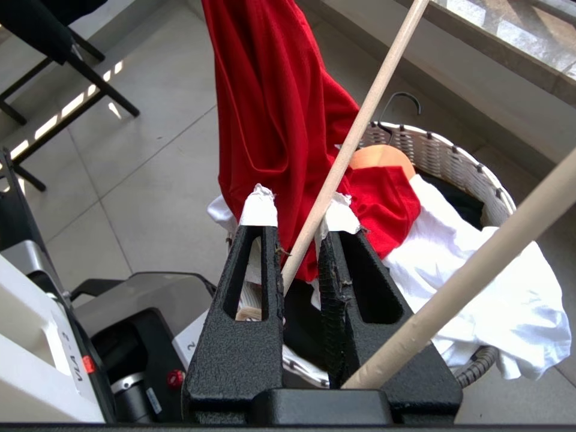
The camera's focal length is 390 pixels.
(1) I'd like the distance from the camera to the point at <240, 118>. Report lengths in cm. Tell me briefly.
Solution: Approximately 40.9 cm.
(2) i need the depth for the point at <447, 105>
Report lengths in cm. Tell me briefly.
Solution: 90.5 cm, roughly.
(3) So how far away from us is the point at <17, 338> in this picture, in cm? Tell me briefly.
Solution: About 36.9 cm from the camera.
